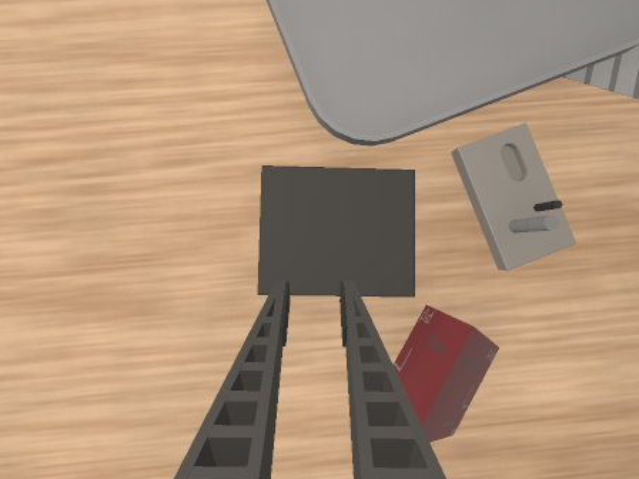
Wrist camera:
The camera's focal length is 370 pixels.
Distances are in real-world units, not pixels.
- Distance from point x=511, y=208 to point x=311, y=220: 11.0 cm
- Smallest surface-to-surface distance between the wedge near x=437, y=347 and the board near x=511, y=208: 3.7 cm
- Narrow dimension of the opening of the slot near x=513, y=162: 1.1 cm
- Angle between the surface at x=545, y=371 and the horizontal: 0 deg
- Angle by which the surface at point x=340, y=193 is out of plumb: 90 deg
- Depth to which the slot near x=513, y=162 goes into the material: 0.5 cm
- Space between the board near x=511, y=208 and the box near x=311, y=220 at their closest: 3.2 cm
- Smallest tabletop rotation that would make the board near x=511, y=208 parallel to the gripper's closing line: 69 deg
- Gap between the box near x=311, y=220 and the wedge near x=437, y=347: 1.5 cm
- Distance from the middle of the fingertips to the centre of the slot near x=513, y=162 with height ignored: 12.8 cm
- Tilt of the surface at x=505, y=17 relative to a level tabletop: 0 deg
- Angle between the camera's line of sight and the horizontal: 87 deg
